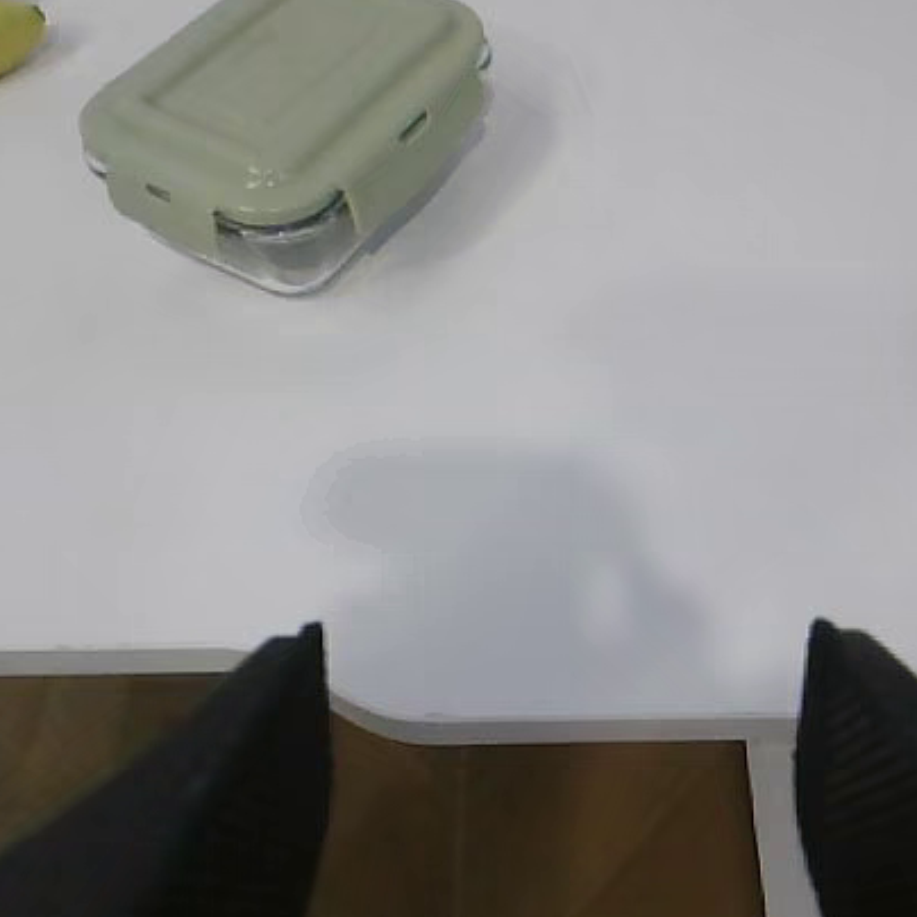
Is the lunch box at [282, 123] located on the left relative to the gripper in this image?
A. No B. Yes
B.
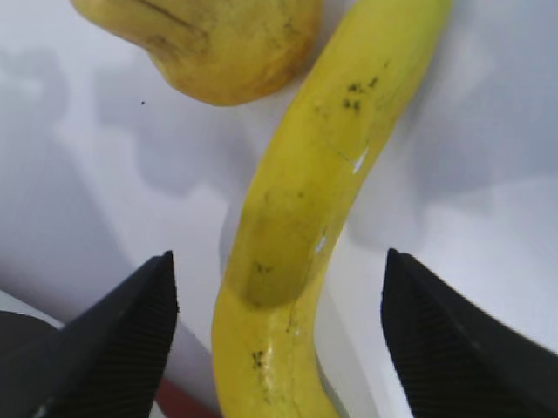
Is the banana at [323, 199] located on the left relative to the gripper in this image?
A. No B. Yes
A.
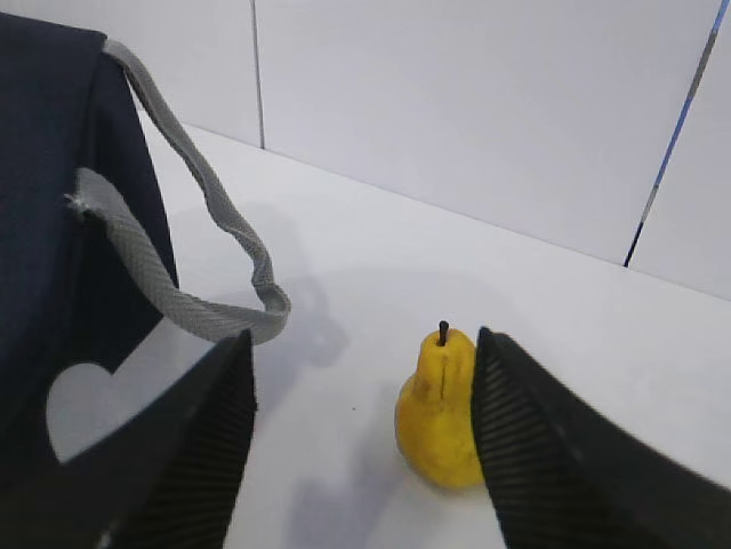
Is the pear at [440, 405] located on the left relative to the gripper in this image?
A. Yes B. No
B.
